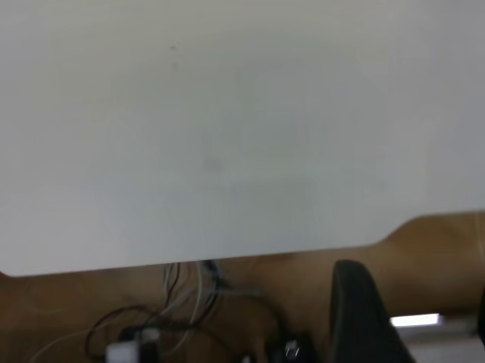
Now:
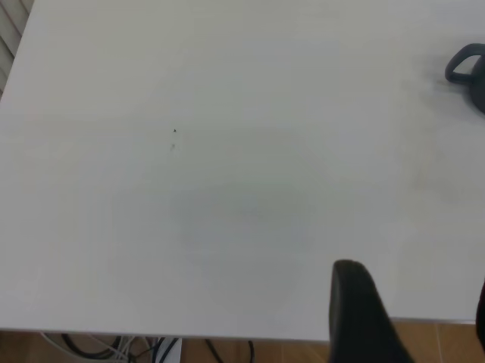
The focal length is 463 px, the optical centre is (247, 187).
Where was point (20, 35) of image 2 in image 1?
out of view
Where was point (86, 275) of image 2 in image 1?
[118, 217]
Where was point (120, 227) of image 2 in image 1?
[139, 165]
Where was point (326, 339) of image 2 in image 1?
[356, 243]
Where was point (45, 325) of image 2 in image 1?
[93, 268]
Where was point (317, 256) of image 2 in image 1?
[339, 164]
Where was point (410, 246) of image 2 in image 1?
[434, 137]
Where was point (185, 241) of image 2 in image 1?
[204, 170]
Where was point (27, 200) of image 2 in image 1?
[41, 151]
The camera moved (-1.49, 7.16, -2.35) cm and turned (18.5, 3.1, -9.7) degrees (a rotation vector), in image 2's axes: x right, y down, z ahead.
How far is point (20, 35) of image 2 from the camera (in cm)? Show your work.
Match in image 1: out of view, so can't triangulate
Depth ≈ 66.8 cm
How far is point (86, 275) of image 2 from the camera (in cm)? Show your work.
Match in image 1: (118, 217)
Lens distortion: small
With the camera's turn undone = (118, 217) rotated by (-18.5, -3.1, 9.7) degrees = (63, 350)
Disparity in y = 350 - 275 = 75 px
Pixels from centre = 350 - 187 = 163 px
Depth = (focal length * move down - pixels from centre * move ahead) / disparity = (463 * 7.16 - 163 * (-2.35)) / 75 = (3315.08 - (-383.05)) / 75 = 3698.13 / 75 = 49.3 cm
